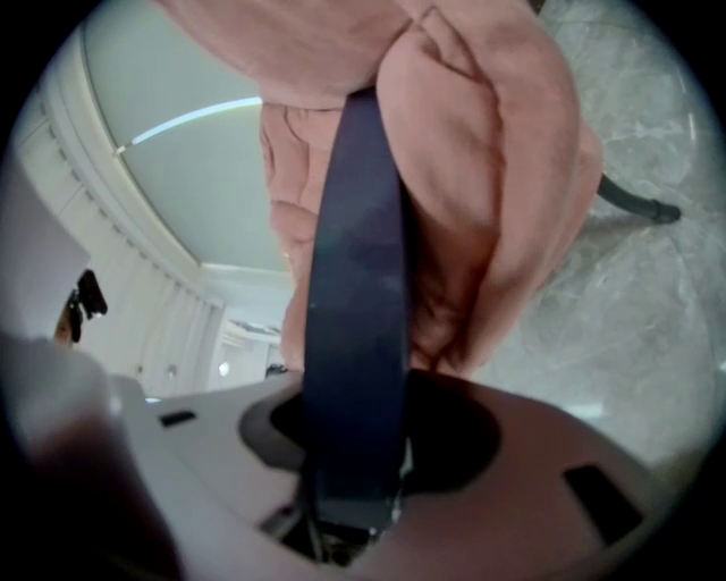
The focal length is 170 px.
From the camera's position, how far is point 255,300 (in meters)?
2.262

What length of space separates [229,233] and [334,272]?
193.3 centimetres

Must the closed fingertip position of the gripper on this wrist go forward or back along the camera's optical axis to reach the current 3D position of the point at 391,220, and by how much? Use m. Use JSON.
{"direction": "back", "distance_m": 0.025}

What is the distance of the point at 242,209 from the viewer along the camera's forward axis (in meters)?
1.143

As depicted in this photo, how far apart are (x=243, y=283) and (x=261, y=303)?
23.15 inches

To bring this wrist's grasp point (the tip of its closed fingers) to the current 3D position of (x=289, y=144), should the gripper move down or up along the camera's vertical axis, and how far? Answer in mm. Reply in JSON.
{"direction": "up", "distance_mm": 500}

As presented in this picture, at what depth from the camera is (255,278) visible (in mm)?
1910

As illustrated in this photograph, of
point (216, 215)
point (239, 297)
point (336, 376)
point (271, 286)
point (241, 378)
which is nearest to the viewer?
point (336, 376)

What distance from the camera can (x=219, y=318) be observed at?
8.288 ft

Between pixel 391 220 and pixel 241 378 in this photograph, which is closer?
pixel 391 220

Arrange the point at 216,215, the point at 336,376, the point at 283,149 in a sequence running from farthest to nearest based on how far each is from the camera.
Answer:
the point at 216,215 → the point at 283,149 → the point at 336,376

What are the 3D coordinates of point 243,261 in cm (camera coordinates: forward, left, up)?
(181.7, 151.4, 31.7)

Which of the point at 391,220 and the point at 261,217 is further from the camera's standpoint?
the point at 261,217

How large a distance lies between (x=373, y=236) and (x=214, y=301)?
3.548m

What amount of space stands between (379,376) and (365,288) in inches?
1.53

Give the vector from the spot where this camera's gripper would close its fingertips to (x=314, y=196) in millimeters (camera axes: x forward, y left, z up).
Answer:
(411, 167, 354)

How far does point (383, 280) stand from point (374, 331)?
0.023m

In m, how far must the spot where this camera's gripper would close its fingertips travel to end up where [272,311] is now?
2.976

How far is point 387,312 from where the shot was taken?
0.241 feet

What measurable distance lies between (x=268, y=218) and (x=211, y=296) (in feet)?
7.318

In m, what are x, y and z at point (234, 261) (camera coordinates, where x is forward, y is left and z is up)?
(1.829, 1.673, 0.327)

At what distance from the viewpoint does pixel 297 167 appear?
47.6 cm

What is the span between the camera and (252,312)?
280.2 centimetres

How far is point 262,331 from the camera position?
3.845 m

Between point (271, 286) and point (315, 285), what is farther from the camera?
point (271, 286)

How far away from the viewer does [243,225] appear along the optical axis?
4.266 feet

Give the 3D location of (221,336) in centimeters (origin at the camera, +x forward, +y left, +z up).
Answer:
(250.2, 264.4, -89.0)
